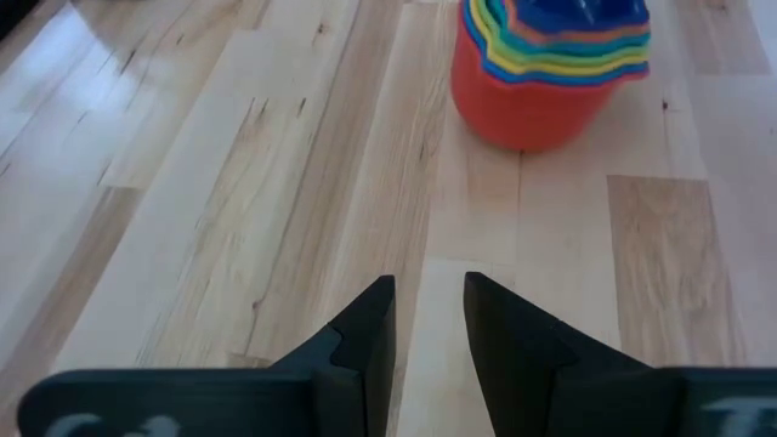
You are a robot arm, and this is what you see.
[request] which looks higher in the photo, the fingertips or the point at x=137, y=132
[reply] the point at x=137, y=132
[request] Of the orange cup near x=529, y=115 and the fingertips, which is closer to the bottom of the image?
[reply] the fingertips
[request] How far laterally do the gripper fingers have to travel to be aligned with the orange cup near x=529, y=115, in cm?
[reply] right: 5.4 centimetres
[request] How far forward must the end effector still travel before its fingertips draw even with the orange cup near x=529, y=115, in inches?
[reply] about 3.6 inches
